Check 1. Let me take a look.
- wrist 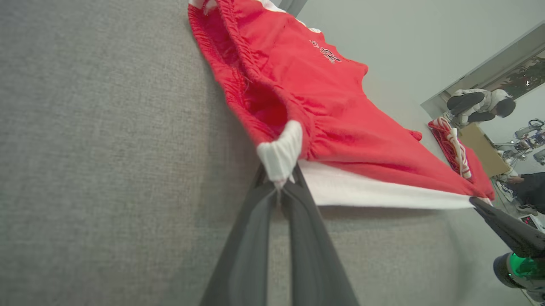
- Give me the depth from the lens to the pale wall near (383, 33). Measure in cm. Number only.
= 73.2
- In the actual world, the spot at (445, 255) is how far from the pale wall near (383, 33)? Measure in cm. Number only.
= 75.1
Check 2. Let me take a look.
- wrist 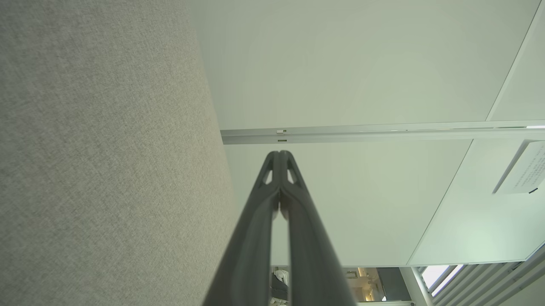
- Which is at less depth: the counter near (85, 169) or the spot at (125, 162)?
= counter near (85, 169)
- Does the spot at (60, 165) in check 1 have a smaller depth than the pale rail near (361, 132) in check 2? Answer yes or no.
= Yes.
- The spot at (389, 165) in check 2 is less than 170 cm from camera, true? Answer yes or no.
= Yes.
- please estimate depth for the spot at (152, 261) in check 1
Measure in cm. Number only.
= 9.7
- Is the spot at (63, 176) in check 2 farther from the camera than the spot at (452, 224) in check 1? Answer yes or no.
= No.
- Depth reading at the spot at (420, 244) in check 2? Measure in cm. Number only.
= 108.2
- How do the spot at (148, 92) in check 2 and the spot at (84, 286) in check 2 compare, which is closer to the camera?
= spot at (84, 286) in check 2
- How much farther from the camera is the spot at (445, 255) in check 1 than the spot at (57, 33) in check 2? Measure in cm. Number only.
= 10.8
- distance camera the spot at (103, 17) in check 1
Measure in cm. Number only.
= 14.5
